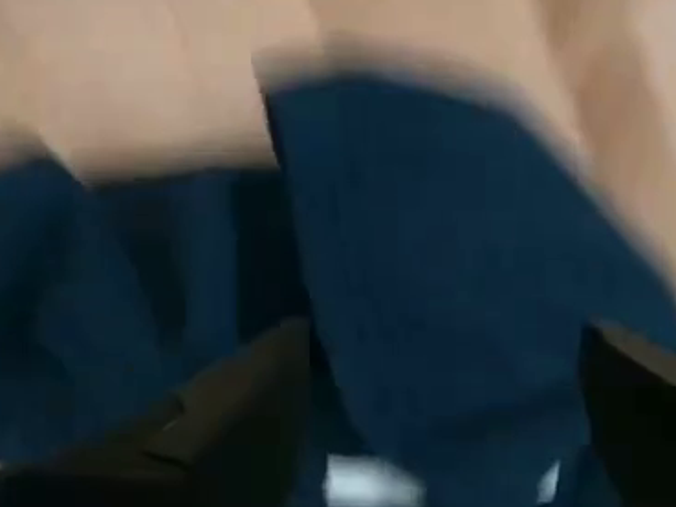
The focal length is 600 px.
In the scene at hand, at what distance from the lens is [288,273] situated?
217mm

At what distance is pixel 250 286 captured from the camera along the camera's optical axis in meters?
0.215

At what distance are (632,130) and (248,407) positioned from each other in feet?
0.855

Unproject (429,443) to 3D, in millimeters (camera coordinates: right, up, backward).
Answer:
(30, -61, -189)

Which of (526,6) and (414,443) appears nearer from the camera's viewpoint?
(414,443)

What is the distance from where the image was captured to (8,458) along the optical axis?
199 mm

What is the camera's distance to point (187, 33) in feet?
0.748

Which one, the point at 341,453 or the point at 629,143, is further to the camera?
the point at 629,143

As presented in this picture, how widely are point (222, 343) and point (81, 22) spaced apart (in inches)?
4.93

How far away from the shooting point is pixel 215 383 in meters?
0.077

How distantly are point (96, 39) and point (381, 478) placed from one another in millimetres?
182

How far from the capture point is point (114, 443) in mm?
63

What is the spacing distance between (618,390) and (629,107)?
0.225 m

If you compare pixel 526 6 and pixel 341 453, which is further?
pixel 526 6

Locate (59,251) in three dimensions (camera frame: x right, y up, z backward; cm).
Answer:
(-9.0, 0.1, -20.3)

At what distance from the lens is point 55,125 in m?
0.217

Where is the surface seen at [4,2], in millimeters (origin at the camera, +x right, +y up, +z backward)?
(-115, 87, -217)

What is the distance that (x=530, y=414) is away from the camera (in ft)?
0.629

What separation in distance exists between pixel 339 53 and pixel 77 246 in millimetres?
121

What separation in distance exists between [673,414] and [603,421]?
0.021 m

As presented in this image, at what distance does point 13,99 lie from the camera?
0.705ft
